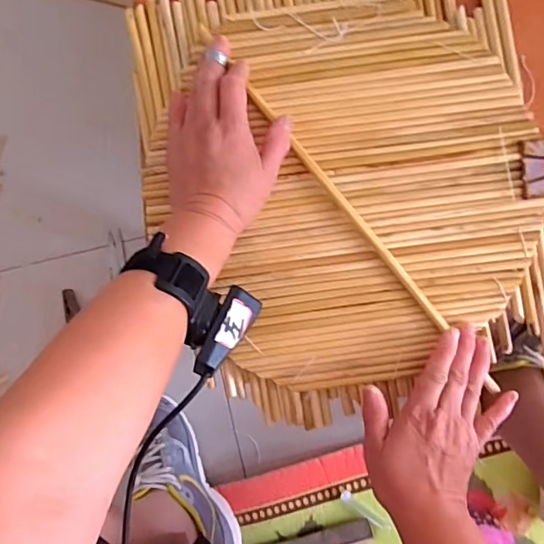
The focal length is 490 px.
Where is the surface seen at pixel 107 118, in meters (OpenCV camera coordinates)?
(-0.242, -0.224, 0.755)

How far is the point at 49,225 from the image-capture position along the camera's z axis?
753 mm

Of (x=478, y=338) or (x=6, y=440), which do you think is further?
(x=478, y=338)

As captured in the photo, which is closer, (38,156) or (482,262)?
(482,262)

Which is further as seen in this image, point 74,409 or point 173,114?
point 173,114

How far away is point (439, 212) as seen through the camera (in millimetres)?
431

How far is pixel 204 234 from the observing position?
39.6 cm

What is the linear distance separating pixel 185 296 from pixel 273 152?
148 mm

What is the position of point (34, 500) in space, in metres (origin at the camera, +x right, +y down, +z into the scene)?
(-0.111, 0.108, 0.232)

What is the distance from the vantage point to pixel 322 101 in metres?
0.445

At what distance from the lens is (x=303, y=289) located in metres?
0.440

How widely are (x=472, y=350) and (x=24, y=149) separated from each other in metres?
0.675

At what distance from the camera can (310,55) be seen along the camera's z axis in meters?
0.444

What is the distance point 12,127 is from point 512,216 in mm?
688

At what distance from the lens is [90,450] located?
0.868 feet

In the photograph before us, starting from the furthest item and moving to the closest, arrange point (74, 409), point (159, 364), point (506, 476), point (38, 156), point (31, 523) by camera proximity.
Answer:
1. point (38, 156)
2. point (506, 476)
3. point (159, 364)
4. point (74, 409)
5. point (31, 523)

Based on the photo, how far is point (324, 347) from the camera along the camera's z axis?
43.6 cm

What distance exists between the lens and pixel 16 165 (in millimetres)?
750

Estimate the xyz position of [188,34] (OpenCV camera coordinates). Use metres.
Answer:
(-0.076, -0.215, 0.470)

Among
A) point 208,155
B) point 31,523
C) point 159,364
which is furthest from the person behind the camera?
point 208,155

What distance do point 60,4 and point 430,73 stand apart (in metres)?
0.586

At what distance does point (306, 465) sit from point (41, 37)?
72.3cm

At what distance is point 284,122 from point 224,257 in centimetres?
12.6
